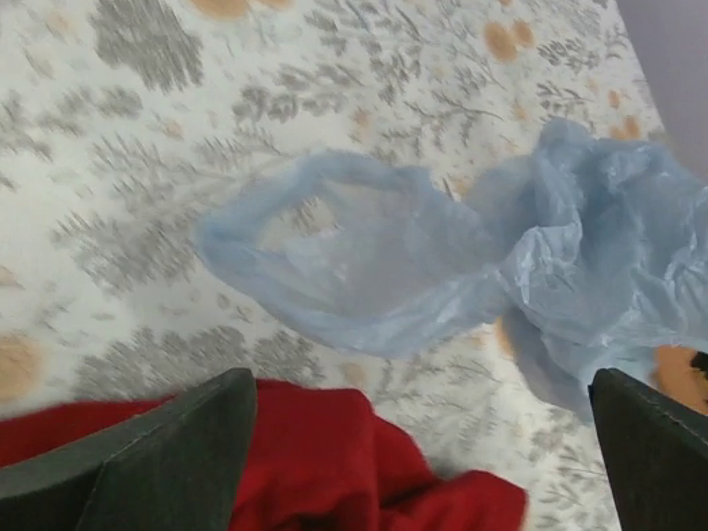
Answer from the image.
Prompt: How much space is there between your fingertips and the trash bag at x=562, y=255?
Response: The distance from the fingertips to the trash bag at x=562, y=255 is 3.6 in.

